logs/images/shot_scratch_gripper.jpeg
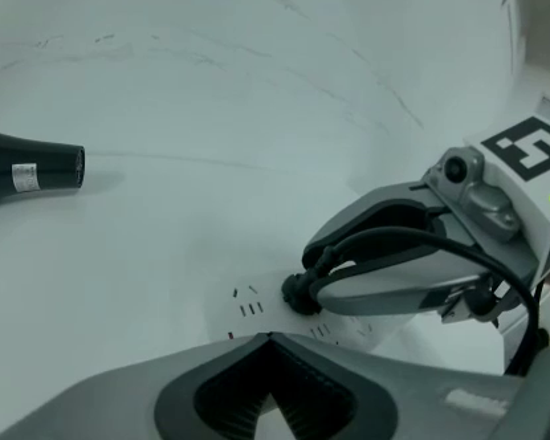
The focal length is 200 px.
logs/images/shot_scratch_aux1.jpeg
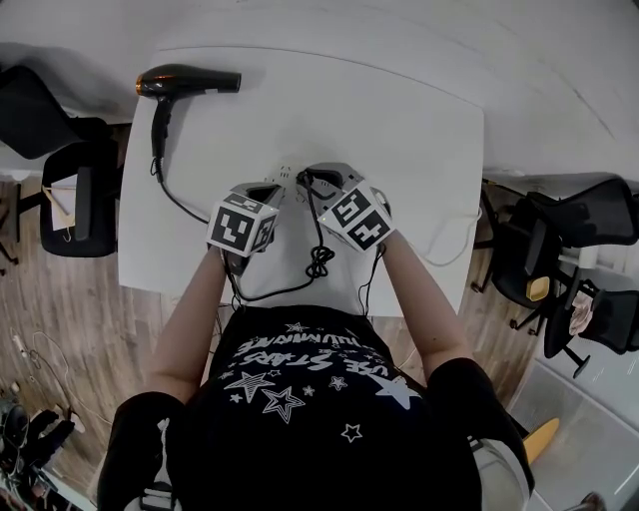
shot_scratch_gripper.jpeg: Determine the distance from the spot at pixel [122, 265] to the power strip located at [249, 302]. 107 millimetres
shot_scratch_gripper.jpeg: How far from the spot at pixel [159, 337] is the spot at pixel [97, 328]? 42 millimetres
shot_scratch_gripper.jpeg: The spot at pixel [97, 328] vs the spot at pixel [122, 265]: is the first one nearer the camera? yes
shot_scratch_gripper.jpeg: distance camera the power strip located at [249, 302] 127 millimetres
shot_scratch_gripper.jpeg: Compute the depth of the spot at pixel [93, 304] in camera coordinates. 101 millimetres
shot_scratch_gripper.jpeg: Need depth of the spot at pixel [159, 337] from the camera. 106 millimetres
